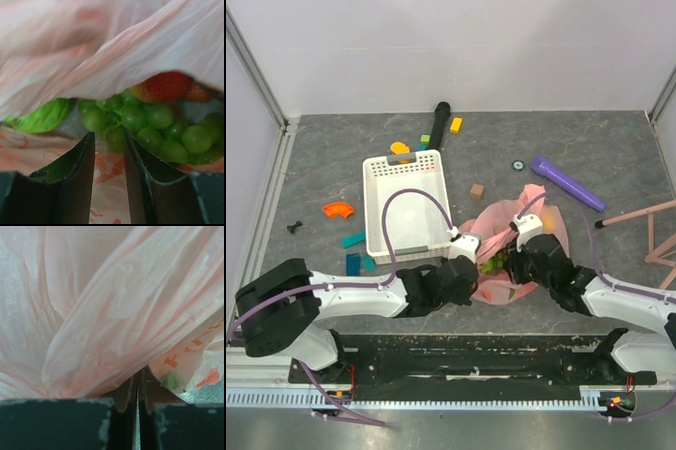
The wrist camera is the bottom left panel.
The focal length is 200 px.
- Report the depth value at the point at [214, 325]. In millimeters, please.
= 163
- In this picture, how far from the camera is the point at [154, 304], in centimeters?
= 10.0
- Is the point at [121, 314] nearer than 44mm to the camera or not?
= Nope.
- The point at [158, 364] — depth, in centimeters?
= 17.0
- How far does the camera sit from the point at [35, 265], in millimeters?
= 145
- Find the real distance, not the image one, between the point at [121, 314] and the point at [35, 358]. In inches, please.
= 3.0
